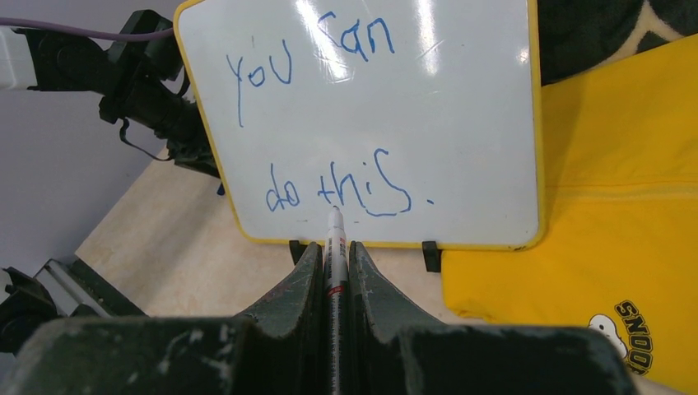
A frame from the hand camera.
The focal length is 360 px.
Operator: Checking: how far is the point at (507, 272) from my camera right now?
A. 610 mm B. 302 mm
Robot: B. 302 mm
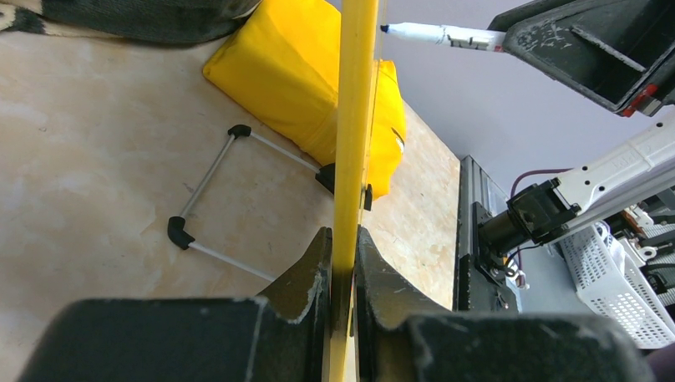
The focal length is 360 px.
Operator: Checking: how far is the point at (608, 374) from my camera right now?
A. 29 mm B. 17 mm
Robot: A. 29 mm
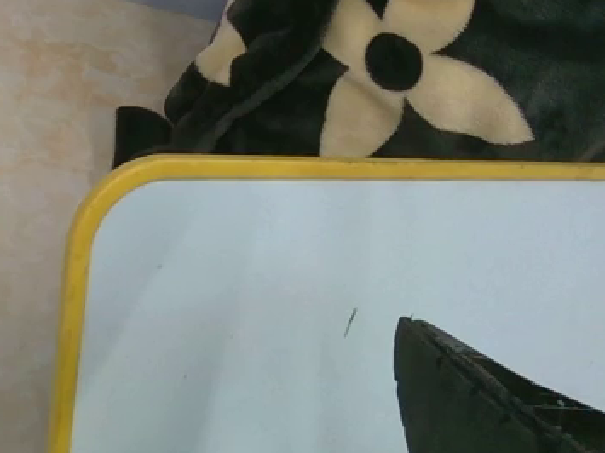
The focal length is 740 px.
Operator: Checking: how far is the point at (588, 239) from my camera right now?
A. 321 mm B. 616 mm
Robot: A. 321 mm
